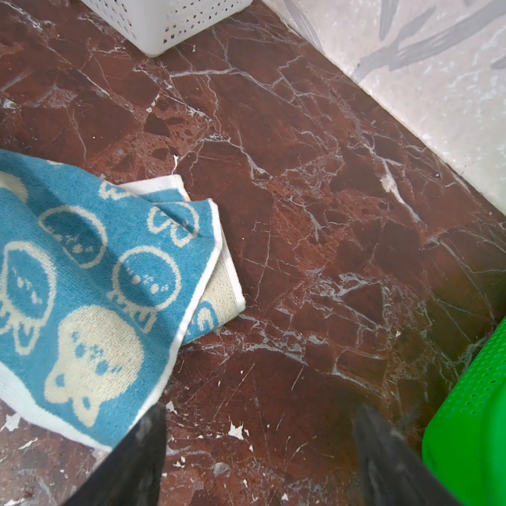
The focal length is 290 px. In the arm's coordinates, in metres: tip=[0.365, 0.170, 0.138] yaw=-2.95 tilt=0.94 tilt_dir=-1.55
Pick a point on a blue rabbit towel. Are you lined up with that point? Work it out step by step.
Blue rabbit towel: pixel (53, 275)
Going straight down, the gripper lands at: (214, 409)
Error right in the picture ≈ -0.113 m
Error up in the picture ≈ 0.075 m
Picture right, in the arm's axes = (cos(yaw), sin(yaw)) = (cos(-2.95), sin(-2.95)) = (-0.982, -0.190)
Picture up, in the arm's axes = (-sin(yaw), cos(yaw)) = (0.190, -0.982)
Move = error right × picture right + error up × picture up = -0.113 × (-0.982, -0.190) + 0.075 × (0.190, -0.982) = (0.125, -0.052) m
Goal = tip + move = (0.365, 0.170) + (0.125, -0.052) = (0.490, 0.118) m
Length of the move = √(0.125² + (-0.052)²) = 0.135 m
Lined up (within 0.02 m)? 0.135 ≥ 0.02, so no
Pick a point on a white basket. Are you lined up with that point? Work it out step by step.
White basket: pixel (154, 23)
Going straight down, the gripper lands at: (214, 409)
Error right in the picture ≈ -0.084 m
Error up in the picture ≈ 0.319 m
Picture right, in the arm's axes = (cos(yaw), sin(yaw)) = (cos(-2.95), sin(-2.95)) = (-0.982, -0.190)
Picture up, in the arm's axes = (-sin(yaw), cos(yaw)) = (0.190, -0.982)
Move = error right × picture right + error up × picture up = -0.084 × (-0.982, -0.190) + 0.319 × (0.190, -0.982) = (0.143, -0.297) m
Goal = tip + move = (0.365, 0.170) + (0.143, -0.297) = (0.508, -0.127) m
Length of the move = √(0.143² + (-0.297)²) = 0.330 m
Lined up (within 0.02 m)? 0.330 ≥ 0.02, so no
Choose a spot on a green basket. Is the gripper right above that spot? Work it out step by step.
Green basket: pixel (452, 438)
Going straight down, the gripper lands at: (214, 409)
Error right in the picture ≈ 0.161 m
Error up in the picture ≈ -0.018 m
Picture right, in the arm's axes = (cos(yaw), sin(yaw)) = (cos(-2.95), sin(-2.95)) = (-0.982, -0.190)
Picture up, in the arm's axes = (-sin(yaw), cos(yaw)) = (0.190, -0.982)
Move = error right × picture right + error up × picture up = 0.161 × (-0.982, -0.190) + (-0.018) × (0.190, -0.982) = (-0.162, -0.013) m
Goal = tip + move = (0.365, 0.170) + (-0.162, -0.013) = (0.203, 0.157) m
Length of the move = √((-0.162)² + (-0.013)²) = 0.163 m
Lined up (within 0.02 m)? 0.163 ≥ 0.02, so no
